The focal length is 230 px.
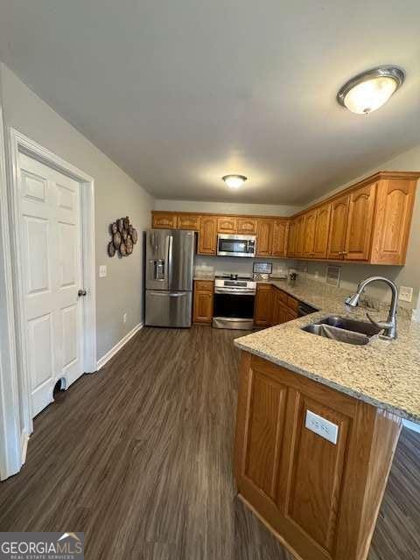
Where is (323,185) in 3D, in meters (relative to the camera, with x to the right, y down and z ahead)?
(1.62, -1.36, 3.26)

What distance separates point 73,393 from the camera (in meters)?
2.16

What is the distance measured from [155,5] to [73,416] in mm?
2599

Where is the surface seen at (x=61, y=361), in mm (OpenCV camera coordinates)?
(-1371, 756, 2109)

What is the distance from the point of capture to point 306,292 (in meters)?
3.42

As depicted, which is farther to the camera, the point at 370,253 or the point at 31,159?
the point at 370,253

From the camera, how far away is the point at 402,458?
1.61 m

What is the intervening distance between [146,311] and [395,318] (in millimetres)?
3564

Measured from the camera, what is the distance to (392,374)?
97cm

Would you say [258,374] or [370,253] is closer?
[258,374]

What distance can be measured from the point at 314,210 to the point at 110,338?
3314 mm

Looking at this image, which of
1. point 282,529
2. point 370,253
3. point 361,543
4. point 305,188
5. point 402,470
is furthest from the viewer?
point 305,188

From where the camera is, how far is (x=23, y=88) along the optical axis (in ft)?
4.81

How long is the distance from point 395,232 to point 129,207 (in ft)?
10.4

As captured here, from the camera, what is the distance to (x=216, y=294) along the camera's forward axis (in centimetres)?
417

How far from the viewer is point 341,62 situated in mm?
1202

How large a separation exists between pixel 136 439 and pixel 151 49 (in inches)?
95.0

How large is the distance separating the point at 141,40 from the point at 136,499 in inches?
94.4

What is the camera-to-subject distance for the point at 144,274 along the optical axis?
162 inches

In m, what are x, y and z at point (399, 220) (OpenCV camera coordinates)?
(1.67, -0.52, 2.01)

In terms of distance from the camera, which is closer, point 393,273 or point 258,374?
point 258,374

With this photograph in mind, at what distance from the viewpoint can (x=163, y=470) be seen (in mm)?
1433

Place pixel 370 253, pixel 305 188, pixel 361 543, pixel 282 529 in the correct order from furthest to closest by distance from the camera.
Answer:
pixel 305 188 > pixel 370 253 > pixel 282 529 > pixel 361 543
